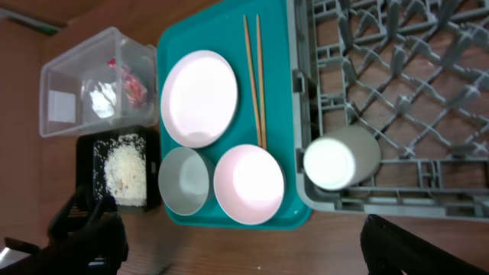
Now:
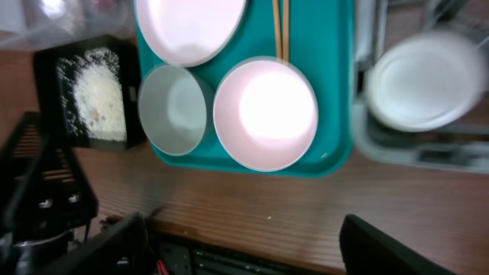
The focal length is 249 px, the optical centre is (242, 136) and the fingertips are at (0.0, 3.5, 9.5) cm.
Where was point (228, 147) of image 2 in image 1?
[225, 208]
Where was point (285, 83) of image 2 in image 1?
[263, 161]
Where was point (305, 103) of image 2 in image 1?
[276, 175]
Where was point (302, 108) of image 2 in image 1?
[275, 179]
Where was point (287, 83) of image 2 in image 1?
[264, 162]
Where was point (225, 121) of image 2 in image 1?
[223, 188]
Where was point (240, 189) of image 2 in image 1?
[235, 243]
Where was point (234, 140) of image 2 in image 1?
[230, 203]
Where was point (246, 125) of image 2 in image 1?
[238, 191]
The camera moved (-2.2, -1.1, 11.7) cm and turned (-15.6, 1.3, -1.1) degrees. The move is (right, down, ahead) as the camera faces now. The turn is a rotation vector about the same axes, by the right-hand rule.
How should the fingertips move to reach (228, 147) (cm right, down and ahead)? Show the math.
Same point in image 1: (225, 208)
Lens distortion: small, but the point shifts too little to triangulate reliably
Estimated depth ≈ 29.6 cm
Right of the camera = (x - centre x) * depth / focal length = (228 - 242) * 29.6 / 249 = -1.7 cm
Down from the camera = (y - centre y) * depth / focal length = (147 - 136) * 29.6 / 249 = 1.3 cm
From the fingertips = (right, down, depth) - fingertips = (-1.7, 1.3, 29.6) - (0.0, 3.5, 9.5) = (-1.7, -2.2, 20.1) cm
Between the fingers? no
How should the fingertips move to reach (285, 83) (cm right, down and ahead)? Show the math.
Same point in image 1: (263, 161)
Lens distortion: small
Corrected for the turn = (263, 161) rotated by (15.6, -1.3, 1.1) degrees = (258, 93)
Disparity in x = 258 - 285 = -27 px
Pixels from centre = 258 - 242 = 16 px
Depth = (focal length * move right - pixels from centre * move ahead) / disparity = (249 * (-2.2) - 16 * 11.7) / (-27) = (-547.8 - 187.2) / (-27) = -735 / (-27) = 27.2 cm
Right of the camera = (x - centre x) * depth / focal length = (285 - 242) * 27.2 / 249 = 4.7 cm
Down from the camera = (y - centre y) * depth / focal length = (83 - 136) * 27.2 / 249 = -5.8 cm
From the fingertips = (right, down, depth) - fingertips = (4.7, -5.8, 27.2) - (0.0, 3.5, 9.5) = (4.7, -9.3, 17.7) cm
Between the fingers? no
